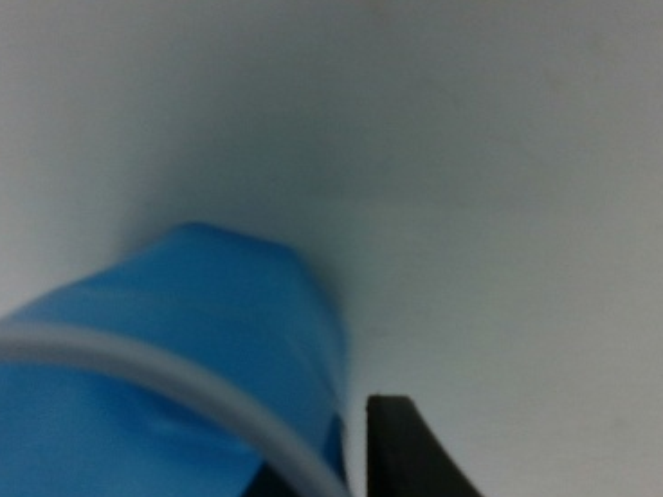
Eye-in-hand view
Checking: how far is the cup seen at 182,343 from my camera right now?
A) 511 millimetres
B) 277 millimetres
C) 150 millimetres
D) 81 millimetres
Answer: C
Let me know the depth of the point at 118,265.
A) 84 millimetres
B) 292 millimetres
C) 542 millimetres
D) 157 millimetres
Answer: D
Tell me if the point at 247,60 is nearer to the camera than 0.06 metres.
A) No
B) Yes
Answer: A
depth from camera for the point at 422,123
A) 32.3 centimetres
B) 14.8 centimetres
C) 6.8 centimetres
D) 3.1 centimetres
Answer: B
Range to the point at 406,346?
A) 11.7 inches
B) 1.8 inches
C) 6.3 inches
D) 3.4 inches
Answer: C
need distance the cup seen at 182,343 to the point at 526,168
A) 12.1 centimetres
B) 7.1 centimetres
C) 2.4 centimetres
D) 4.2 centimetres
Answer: B
